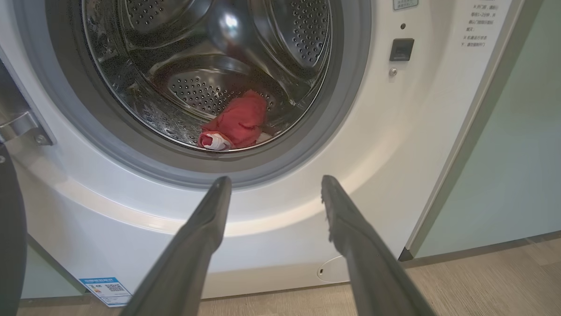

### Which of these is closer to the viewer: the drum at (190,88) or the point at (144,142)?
The point at (144,142)

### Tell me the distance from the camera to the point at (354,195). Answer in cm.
33.1 cm

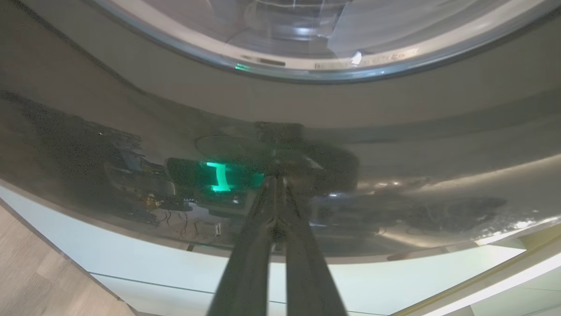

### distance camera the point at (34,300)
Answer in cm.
54.7 cm

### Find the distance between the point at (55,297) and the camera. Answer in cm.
62.1 cm

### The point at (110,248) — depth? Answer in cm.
44.8 cm

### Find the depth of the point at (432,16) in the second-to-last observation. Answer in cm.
21.3 cm

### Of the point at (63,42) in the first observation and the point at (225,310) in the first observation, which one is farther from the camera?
The point at (225,310) in the first observation

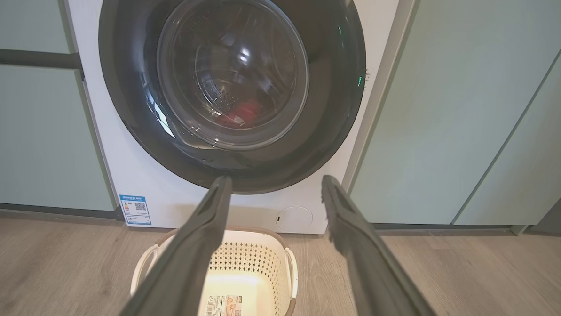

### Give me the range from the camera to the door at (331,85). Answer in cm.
45.8 cm

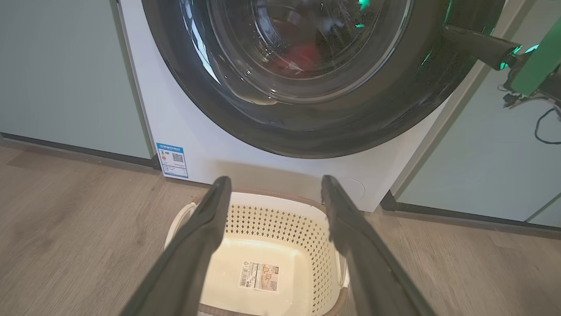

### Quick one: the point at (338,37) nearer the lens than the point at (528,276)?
Yes

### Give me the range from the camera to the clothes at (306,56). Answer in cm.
40.9 cm

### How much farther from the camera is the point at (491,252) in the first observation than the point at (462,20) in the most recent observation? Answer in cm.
27.8 cm

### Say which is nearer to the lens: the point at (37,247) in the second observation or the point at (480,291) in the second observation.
The point at (480,291) in the second observation

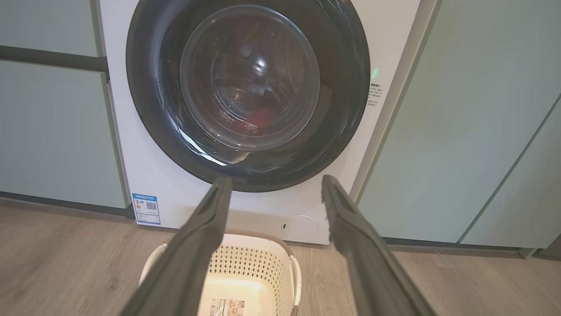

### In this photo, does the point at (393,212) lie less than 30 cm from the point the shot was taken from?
No

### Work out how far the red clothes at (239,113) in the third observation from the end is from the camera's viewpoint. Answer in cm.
53.0 cm

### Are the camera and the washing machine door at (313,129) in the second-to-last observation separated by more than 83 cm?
No

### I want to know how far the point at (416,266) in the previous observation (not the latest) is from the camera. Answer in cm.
57.9 cm

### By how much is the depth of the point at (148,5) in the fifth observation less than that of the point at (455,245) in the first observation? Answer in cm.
6.9 cm

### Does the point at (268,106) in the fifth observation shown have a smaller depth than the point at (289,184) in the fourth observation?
Yes

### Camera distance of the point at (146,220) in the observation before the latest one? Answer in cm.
58.7 cm

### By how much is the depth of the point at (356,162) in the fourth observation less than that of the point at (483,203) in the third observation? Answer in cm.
21.2 cm

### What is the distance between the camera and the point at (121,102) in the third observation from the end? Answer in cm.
46.0 cm

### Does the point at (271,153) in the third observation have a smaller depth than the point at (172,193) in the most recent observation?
Yes

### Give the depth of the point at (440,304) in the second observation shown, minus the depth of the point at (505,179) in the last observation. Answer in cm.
-21.4 cm

